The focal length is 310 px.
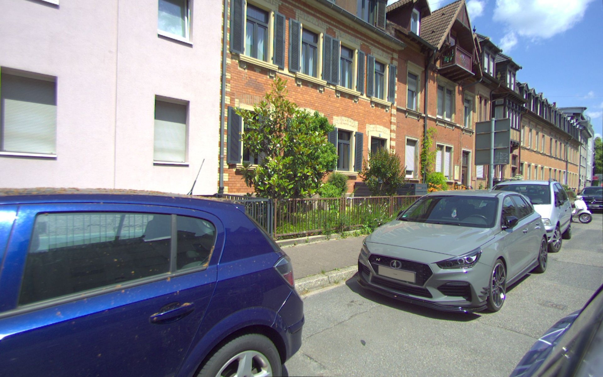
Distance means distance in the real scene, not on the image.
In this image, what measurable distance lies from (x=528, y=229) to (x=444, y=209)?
1467 mm

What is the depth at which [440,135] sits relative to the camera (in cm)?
1727

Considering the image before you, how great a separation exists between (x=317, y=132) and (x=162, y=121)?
171 inches

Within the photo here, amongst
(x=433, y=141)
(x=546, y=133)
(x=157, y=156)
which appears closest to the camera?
(x=157, y=156)

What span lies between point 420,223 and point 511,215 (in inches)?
66.0

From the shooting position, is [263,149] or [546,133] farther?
[546,133]

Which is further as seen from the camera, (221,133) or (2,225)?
(221,133)

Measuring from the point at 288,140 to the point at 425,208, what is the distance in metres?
3.48

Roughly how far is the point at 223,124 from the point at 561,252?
8900 mm

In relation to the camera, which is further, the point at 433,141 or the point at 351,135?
the point at 433,141

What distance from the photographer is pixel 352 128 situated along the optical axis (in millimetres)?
12775

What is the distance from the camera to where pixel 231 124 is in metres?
9.16

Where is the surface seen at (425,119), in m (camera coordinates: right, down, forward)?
(6.70, -3.30, 16.39)

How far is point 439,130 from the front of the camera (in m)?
17.2

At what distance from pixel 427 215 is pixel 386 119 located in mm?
10121

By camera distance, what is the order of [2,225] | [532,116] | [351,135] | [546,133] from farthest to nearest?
[546,133]
[532,116]
[351,135]
[2,225]

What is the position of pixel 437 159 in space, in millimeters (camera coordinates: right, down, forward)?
(7660, -1336, 17084)

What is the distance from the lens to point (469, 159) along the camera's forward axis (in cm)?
2046

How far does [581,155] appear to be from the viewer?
149 feet

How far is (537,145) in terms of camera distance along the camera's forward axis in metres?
30.3

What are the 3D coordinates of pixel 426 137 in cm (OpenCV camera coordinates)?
(679, -241, 1633)

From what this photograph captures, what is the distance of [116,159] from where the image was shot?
7307 mm

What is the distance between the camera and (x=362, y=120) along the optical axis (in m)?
13.2
